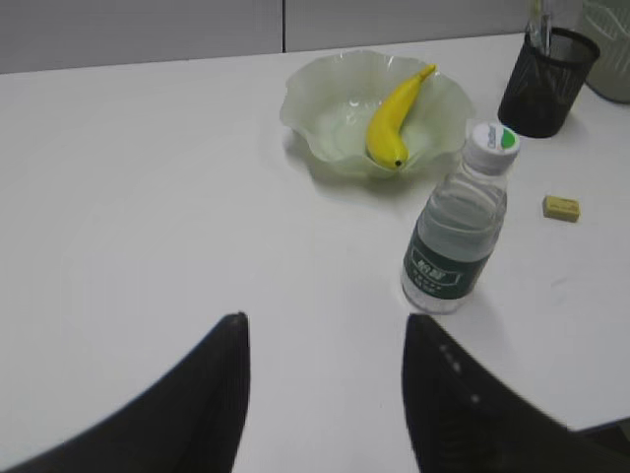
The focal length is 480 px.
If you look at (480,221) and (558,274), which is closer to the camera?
(480,221)

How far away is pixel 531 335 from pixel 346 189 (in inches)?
8.75

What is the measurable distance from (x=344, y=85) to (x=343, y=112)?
3.4cm

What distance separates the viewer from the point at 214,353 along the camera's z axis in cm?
9.5

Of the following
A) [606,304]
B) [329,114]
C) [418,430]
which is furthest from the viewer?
[329,114]

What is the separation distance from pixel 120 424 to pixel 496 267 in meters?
0.43

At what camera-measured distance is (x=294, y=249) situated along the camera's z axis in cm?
45.4

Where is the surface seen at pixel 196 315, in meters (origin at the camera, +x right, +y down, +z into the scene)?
(-0.098, 0.080, 0.401)

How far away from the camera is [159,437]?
69mm

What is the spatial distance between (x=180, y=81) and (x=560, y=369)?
54.0 centimetres

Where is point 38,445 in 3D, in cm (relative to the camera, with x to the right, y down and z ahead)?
(-18.6, 15.3, 32.8)

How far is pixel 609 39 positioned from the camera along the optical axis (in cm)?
61.7

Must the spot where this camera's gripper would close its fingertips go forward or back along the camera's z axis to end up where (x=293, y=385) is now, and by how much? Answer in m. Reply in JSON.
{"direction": "forward", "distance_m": 0.244}

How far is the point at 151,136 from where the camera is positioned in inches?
22.05

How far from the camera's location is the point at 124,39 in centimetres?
64.2

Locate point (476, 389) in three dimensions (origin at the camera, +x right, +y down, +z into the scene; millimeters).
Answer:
(28, 29, 83)

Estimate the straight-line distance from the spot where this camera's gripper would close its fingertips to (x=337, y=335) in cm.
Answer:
28.1

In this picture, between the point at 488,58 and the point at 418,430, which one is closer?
the point at 418,430

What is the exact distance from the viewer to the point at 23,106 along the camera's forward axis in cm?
58.8

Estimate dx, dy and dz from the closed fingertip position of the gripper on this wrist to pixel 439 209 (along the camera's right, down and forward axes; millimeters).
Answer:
(85, -42, 223)

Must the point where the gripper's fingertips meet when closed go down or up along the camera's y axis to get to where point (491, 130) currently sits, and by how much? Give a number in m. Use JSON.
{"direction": "up", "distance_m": 0.092}

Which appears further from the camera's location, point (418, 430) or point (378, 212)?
point (378, 212)

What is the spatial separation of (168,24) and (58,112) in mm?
182

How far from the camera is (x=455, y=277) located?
0.37m

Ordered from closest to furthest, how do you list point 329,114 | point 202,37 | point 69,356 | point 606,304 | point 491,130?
point 491,130 → point 69,356 → point 606,304 → point 329,114 → point 202,37

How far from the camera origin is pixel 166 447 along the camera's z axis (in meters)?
0.07

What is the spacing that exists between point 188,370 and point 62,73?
669mm
